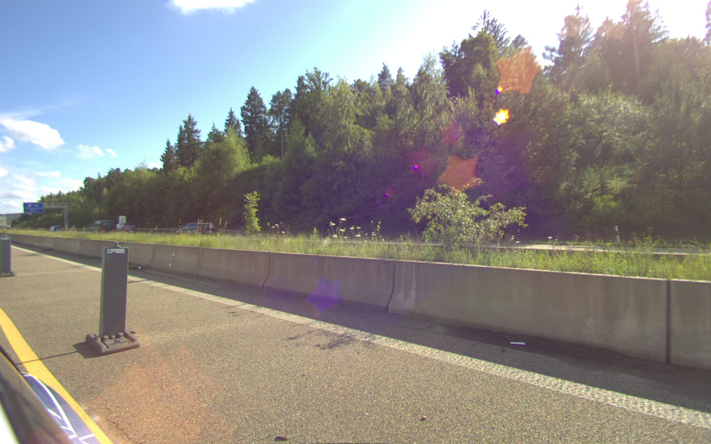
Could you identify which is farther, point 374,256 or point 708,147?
point 708,147

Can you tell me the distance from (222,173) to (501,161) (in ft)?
128

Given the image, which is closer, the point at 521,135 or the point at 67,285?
the point at 67,285

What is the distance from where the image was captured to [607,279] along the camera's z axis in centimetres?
419

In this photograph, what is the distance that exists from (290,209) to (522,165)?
2494cm

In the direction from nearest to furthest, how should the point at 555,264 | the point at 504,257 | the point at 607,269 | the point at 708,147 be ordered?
the point at 607,269 → the point at 555,264 → the point at 504,257 → the point at 708,147

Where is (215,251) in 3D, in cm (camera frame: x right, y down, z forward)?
(-368, 82, 1010)

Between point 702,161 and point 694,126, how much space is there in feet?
14.4

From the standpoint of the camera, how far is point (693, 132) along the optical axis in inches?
878

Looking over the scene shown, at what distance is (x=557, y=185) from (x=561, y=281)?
24277 mm

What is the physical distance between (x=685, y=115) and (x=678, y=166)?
2.76 metres

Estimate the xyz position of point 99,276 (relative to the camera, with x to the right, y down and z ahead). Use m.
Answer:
(-7.44, 1.62, 10.98)

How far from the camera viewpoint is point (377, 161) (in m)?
32.5

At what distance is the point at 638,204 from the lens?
21.4 m

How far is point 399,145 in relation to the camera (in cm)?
2976

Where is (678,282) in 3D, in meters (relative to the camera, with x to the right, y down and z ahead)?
(3.39, 0.62, 3.81)

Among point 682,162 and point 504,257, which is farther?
point 682,162

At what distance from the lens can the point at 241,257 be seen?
9.25m

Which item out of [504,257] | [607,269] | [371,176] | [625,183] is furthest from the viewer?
[371,176]

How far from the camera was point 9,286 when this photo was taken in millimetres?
9282

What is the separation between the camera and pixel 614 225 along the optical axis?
871 inches

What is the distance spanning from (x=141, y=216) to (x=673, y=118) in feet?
280

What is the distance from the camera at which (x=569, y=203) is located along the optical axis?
24.9m
